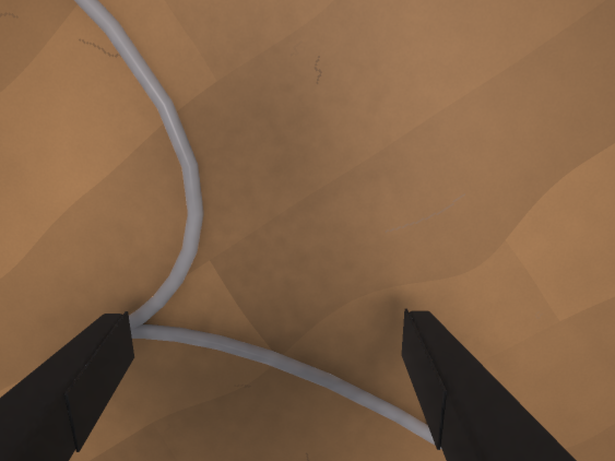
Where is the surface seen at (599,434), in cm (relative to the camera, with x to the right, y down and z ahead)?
(10.8, 7.6, 17.5)

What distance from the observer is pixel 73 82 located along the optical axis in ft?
0.46

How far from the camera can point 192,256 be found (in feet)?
0.49

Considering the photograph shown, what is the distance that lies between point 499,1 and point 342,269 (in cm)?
9.1

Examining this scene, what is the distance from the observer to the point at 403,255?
15.5 centimetres

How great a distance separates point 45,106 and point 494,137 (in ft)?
0.45

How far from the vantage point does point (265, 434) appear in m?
0.17

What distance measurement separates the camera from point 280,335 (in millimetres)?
163

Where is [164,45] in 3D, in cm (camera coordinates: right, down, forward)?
(-4.2, -5.4, 13.7)

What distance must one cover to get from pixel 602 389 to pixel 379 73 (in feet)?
0.45

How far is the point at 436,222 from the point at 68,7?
5.05 inches

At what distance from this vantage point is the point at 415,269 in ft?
0.51

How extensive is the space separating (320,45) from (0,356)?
0.15m

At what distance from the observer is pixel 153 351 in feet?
0.54

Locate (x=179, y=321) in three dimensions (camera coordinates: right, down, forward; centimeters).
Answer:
(-4.5, 3.2, 16.1)

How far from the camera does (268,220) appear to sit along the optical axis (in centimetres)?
15.2

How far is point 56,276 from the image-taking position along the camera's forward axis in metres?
0.16

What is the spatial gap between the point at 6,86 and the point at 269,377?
0.13m
